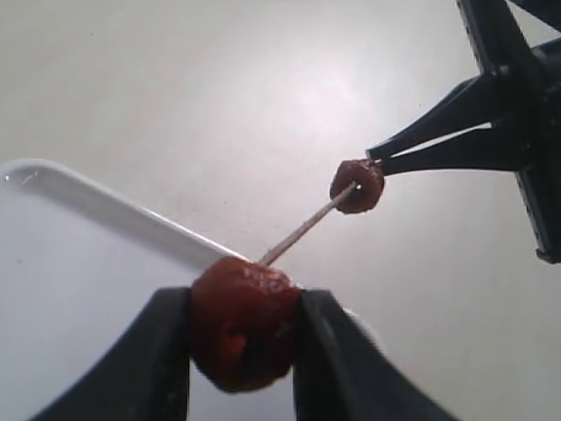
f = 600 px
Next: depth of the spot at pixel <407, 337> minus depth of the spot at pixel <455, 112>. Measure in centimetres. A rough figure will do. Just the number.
11

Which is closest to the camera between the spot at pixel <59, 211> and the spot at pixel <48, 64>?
spot at pixel <59, 211>

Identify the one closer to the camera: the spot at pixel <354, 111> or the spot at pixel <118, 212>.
spot at pixel <118, 212>

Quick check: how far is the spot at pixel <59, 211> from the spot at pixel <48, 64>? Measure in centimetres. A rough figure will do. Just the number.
13

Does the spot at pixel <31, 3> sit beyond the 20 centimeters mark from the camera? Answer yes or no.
yes

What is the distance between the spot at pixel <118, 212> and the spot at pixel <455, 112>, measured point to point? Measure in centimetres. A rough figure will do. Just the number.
20

